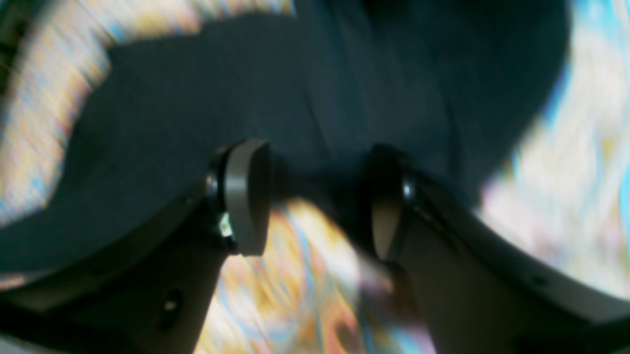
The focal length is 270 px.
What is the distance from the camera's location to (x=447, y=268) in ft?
0.230

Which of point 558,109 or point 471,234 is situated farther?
point 558,109

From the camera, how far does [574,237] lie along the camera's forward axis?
4.58 inches

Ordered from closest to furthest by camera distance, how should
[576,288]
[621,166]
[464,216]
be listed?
[576,288], [464,216], [621,166]

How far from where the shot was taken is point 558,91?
120mm

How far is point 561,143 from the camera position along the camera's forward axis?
0.406 ft

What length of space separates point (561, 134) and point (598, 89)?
2.5 centimetres

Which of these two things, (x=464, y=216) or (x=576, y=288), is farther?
(x=464, y=216)

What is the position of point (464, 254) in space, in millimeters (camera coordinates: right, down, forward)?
(35, 18, 63)

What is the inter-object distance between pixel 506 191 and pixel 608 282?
51 mm

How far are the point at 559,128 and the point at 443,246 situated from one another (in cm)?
10.5

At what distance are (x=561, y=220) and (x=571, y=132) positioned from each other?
0.133 ft

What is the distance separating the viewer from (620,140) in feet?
0.374

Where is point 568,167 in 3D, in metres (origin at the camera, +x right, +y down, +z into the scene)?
(0.115, -0.005, 0.121)

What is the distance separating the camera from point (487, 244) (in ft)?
0.207

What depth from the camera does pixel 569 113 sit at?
0.124 meters

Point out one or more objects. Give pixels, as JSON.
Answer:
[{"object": "table", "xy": [295, 294]}, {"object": "t-shirt", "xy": [295, 98]}]

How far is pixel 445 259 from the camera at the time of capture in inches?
2.79
